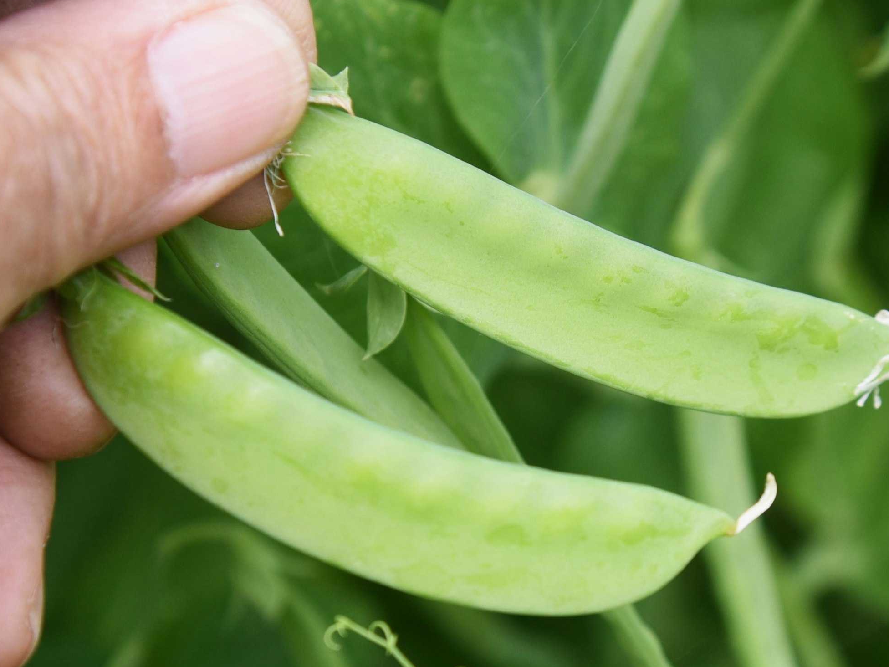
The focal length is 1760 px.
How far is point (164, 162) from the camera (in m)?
0.171
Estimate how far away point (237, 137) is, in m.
0.169
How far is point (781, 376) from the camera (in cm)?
17.5
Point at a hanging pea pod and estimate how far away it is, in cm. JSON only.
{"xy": [370, 475], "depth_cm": 16.8}
